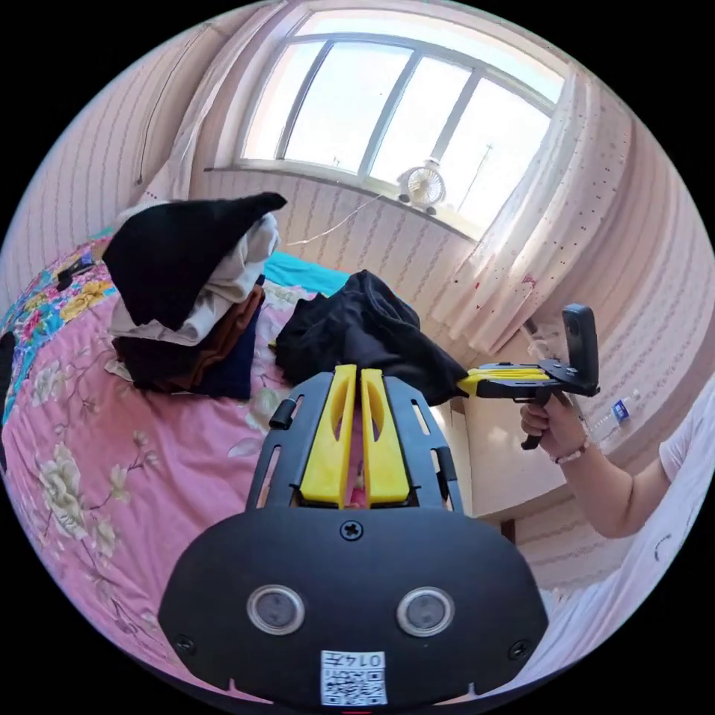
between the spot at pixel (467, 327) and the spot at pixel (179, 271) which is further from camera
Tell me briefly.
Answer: Probably the spot at pixel (467, 327).
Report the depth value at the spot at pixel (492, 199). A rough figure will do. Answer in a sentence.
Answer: I'd estimate 891 mm.
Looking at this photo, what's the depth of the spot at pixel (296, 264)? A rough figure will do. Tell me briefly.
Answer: Estimated at 743 mm.
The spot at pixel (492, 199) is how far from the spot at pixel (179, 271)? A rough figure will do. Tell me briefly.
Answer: ~1487 mm
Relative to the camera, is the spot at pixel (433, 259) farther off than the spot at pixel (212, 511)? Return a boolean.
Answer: true
